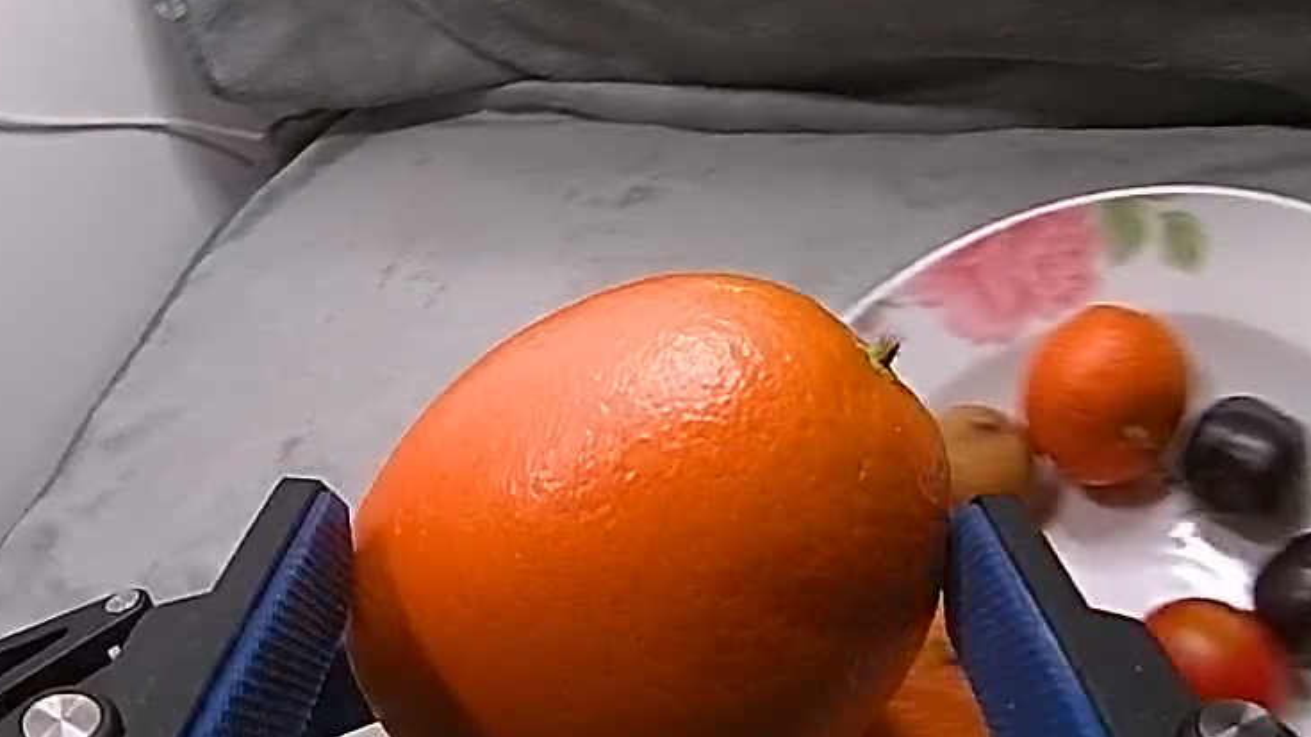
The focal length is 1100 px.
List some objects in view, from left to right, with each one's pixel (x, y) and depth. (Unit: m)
small brown fruit: [989, 452]; 0.217 m
red cherry tomato: [1224, 652]; 0.155 m
dark purple grape: [1242, 457]; 0.184 m

